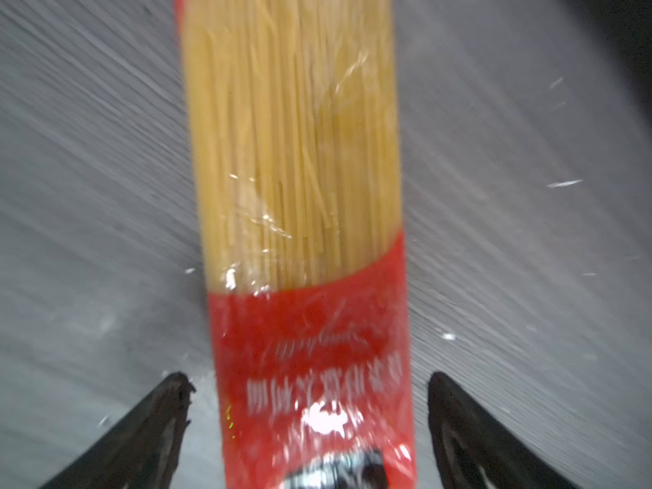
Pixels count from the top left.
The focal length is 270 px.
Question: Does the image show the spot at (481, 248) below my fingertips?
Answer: No.

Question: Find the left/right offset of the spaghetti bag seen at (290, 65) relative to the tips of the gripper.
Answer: Just about 0.3 centimetres left.

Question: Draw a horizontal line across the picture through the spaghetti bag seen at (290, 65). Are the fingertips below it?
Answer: Yes.

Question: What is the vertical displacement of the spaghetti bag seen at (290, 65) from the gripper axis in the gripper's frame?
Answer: Target offset 9.4 centimetres up.

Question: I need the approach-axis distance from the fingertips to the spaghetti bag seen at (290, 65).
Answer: 4.3 centimetres from the fingertips.

